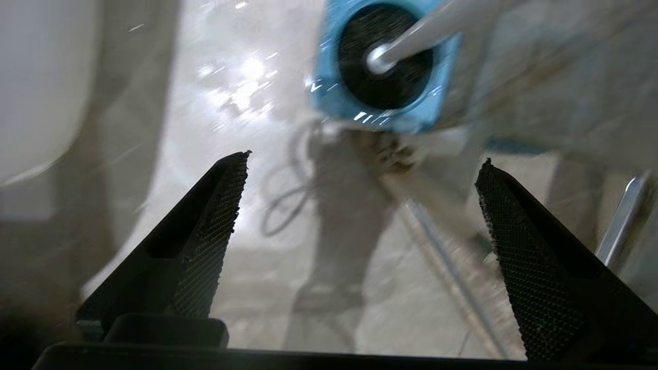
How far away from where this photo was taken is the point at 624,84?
434mm

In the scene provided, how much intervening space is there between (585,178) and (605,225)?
100mm

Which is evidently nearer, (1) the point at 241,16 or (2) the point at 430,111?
(2) the point at 430,111

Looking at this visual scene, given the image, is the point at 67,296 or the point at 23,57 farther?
the point at 67,296

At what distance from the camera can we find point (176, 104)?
0.39 meters

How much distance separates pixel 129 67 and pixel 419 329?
556 mm

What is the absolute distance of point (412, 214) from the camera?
45.3cm

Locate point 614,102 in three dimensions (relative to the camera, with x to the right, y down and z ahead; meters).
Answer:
(0.382, -0.107, 0.440)

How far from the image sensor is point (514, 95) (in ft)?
1.39

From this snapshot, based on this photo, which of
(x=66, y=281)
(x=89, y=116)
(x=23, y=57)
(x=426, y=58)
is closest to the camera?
(x=426, y=58)

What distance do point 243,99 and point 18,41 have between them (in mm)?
207

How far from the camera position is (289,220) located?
0.46 meters

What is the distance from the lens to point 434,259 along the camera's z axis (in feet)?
1.56

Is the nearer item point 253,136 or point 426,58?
point 426,58

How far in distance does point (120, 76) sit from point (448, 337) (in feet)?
2.00

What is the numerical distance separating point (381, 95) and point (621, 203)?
0.48 m

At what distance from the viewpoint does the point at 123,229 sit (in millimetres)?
443

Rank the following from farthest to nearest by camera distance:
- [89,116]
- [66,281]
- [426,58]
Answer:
[66,281]
[89,116]
[426,58]

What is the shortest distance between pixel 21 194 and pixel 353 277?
0.46m

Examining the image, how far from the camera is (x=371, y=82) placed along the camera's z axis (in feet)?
0.82

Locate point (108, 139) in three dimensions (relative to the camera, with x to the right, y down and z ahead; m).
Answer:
(-0.264, -0.052, 0.395)

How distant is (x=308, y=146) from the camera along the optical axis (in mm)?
430

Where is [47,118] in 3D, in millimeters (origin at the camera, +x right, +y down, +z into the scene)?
(-313, -70, 366)
